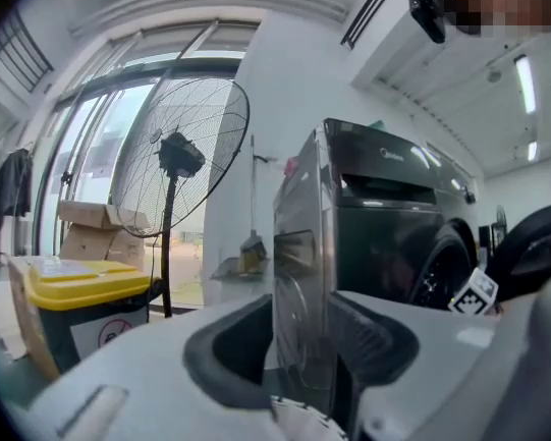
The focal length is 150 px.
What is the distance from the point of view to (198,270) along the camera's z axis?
1131mm

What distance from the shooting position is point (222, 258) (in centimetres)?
83.1

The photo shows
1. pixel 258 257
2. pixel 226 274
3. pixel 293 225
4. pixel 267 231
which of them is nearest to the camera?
pixel 293 225

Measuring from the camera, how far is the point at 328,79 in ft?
3.913

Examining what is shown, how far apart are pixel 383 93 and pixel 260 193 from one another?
2091mm

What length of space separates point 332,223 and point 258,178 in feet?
2.753

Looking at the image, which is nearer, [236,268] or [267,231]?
[236,268]

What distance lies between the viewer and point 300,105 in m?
1.079

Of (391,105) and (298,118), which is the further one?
(391,105)

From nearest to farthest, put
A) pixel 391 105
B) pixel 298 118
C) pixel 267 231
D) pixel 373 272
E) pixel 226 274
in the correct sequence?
pixel 373 272, pixel 226 274, pixel 267 231, pixel 298 118, pixel 391 105

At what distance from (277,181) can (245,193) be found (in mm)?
213

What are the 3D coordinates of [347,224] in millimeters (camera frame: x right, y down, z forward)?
(80, 5, 158)

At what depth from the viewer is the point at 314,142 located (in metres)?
0.216

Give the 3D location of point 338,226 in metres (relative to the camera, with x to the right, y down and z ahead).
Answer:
(0.069, 0.007, 0.158)

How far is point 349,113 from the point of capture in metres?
1.170

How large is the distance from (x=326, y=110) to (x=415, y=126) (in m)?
1.559

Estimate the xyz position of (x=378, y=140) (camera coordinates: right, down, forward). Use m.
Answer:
(0.151, -0.122, 0.183)

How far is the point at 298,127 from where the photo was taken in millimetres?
1045

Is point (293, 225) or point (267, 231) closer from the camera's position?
point (293, 225)

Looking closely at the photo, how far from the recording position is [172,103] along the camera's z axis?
1242 mm

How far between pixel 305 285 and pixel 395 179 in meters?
0.219

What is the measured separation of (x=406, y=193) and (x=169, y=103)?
81.54 inches

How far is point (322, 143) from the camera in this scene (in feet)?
0.622
